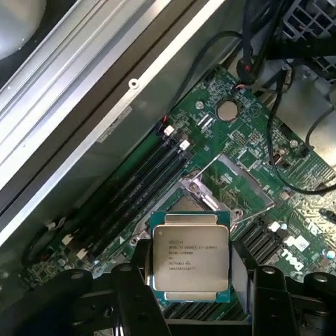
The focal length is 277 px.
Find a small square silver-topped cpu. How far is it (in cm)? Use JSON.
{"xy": [191, 258], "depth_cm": 14.2}
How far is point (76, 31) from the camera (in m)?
0.308
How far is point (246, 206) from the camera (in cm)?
27.7
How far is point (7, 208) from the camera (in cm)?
13.3
